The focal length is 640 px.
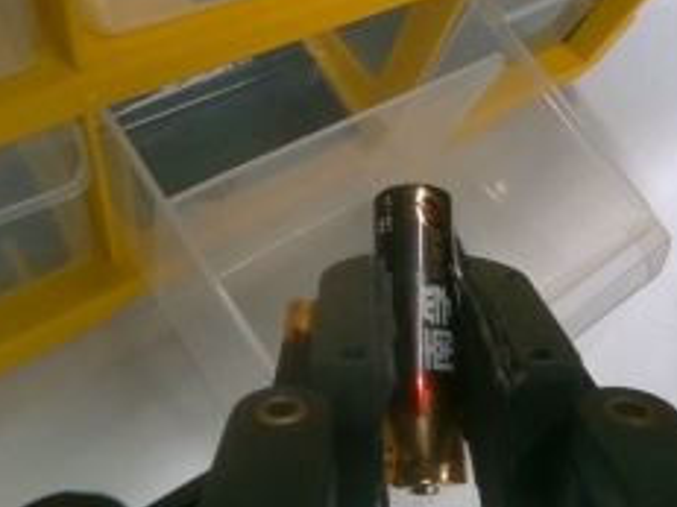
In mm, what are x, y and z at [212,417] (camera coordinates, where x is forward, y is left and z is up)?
(224, 44, -58)

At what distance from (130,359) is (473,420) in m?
0.168

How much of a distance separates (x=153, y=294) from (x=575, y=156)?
142mm

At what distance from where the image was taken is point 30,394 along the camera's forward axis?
21.3 centimetres

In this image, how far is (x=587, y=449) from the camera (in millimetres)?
66

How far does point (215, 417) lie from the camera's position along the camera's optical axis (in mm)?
224

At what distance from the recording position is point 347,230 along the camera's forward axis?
26.5 centimetres

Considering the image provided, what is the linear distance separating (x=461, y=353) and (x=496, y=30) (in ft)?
0.435

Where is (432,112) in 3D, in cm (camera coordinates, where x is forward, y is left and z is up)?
(20.3, -3.0, 4.5)

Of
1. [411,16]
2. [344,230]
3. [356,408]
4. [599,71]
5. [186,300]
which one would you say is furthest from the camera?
[599,71]

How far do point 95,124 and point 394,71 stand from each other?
12.7 cm

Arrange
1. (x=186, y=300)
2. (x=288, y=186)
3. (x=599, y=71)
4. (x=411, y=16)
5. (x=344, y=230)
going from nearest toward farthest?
(x=186, y=300), (x=288, y=186), (x=411, y=16), (x=344, y=230), (x=599, y=71)

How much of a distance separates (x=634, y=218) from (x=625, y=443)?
5.12 inches

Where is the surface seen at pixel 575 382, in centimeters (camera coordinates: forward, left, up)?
(7.2, -2.8, -1.5)

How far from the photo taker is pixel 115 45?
134 mm

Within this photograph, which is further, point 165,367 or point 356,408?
point 165,367

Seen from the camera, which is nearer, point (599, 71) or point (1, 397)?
point (1, 397)

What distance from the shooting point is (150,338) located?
0.230m

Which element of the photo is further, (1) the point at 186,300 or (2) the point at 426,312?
(1) the point at 186,300

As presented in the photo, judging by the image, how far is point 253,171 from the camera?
163 millimetres

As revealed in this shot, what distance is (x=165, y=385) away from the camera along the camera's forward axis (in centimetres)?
22.4

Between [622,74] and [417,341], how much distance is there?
0.320 meters

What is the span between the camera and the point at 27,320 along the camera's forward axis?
199mm
